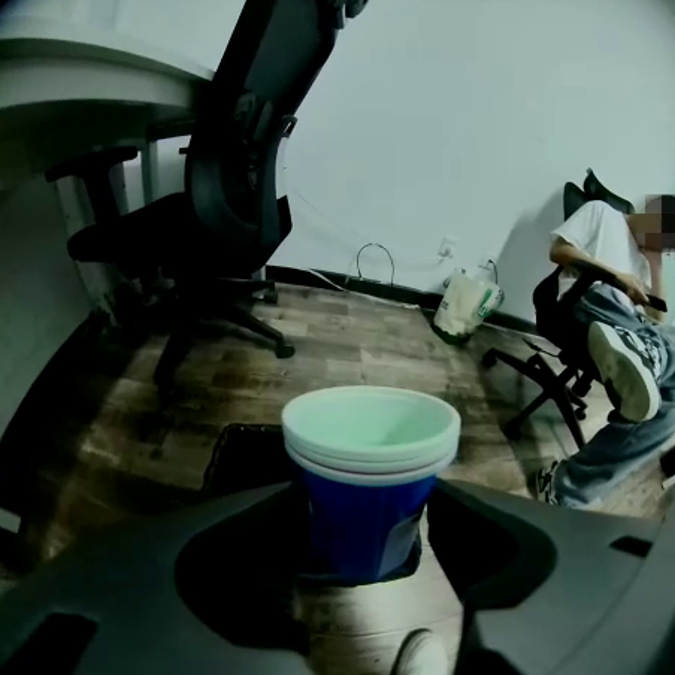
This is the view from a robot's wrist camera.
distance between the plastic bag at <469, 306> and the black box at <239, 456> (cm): 100
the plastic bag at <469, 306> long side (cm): 34
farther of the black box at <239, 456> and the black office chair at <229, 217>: black office chair
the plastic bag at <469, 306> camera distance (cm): 94
